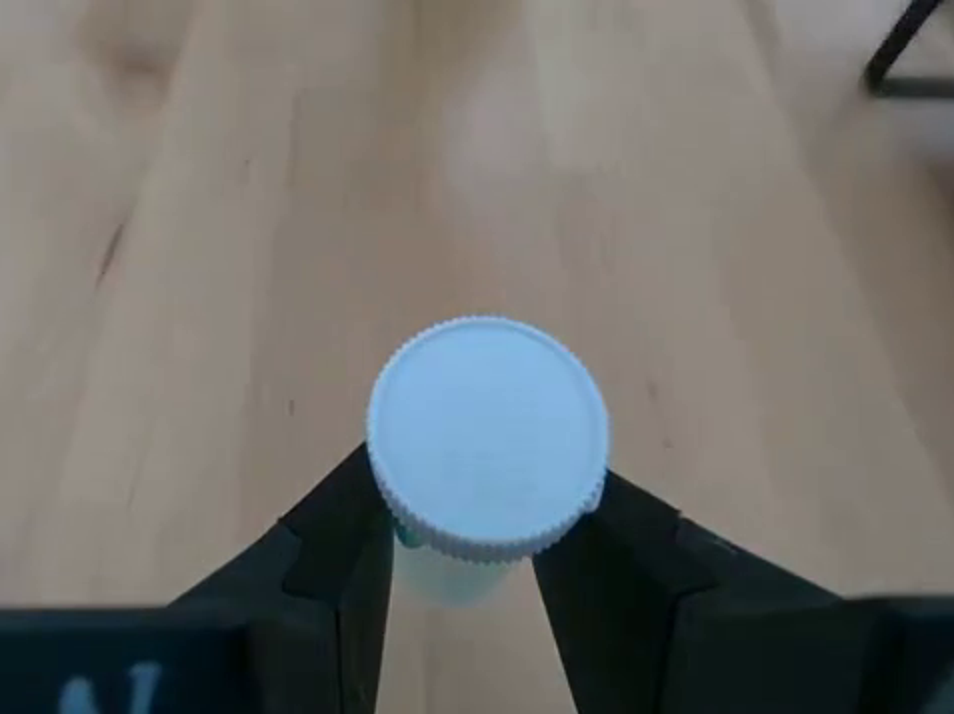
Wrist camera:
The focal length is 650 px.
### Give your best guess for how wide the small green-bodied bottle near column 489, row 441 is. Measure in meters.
Approx. 0.026 m

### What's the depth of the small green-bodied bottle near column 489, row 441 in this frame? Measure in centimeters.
Approx. 6.9 cm

